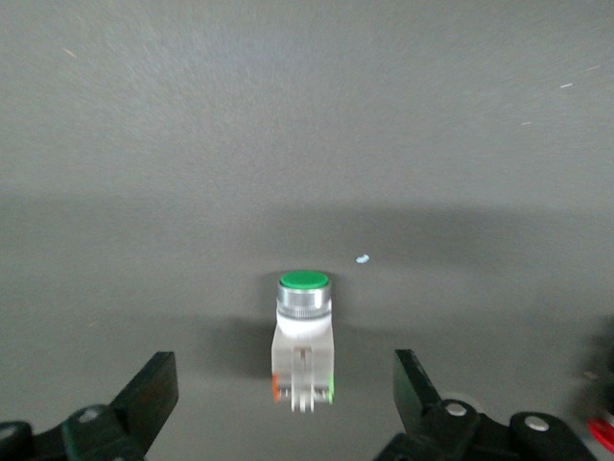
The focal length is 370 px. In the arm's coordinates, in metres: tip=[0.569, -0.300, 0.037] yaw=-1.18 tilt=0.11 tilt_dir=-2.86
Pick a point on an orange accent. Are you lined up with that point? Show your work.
Orange accent: at (275, 379)
Going straight down, the gripper lands at: (289, 356)
Offset right in the picture ≈ -0.007 m
Offset up in the picture ≈ -0.012 m
Picture right, in the arm's axes = (cos(yaw), sin(yaw)) = (cos(-1.18), sin(-1.18)) = (0.381, -0.925)
Picture up, in the arm's axes = (-sin(yaw), cos(yaw)) = (0.925, 0.381)
Move = offset right × picture right + offset up × picture up = -0.007 × (0.381, -0.925) + (-0.012) × (0.925, 0.381) = (-0.014, 0.002) m
New position = tip + move = (0.569, -0.300) + (-0.014, 0.002) = (0.555, -0.298) m
Distance to move = √((-0.014)² + 0.002²) = 0.014 m
Lined up (within 0.02 m)? 0.014 < 0.02, so yes
